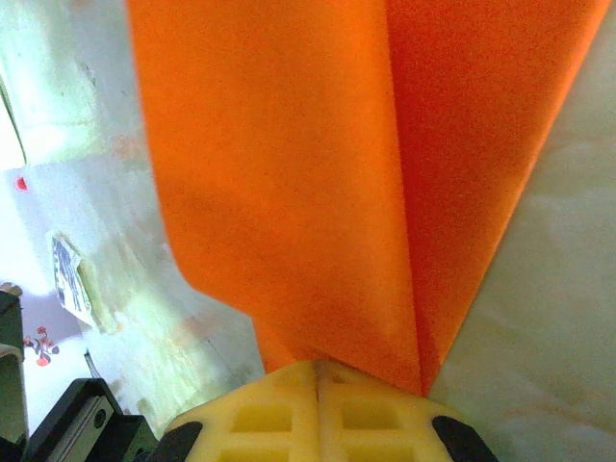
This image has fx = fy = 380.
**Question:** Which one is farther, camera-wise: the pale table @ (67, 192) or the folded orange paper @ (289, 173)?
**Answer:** The pale table.

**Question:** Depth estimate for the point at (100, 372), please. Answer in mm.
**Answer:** Approximately 558 millimetres.

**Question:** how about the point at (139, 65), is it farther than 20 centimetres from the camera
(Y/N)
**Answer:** N.

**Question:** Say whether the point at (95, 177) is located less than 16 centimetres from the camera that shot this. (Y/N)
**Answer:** N.

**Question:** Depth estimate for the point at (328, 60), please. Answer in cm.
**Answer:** Approximately 6.2 centimetres.

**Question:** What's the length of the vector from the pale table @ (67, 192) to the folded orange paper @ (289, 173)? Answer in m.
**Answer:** Approximately 0.288 metres.

